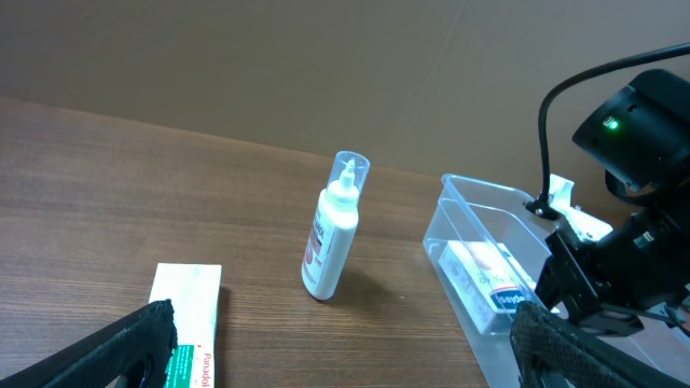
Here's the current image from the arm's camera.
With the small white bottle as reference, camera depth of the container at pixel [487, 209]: farther.
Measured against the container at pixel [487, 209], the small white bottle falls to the left in the image.
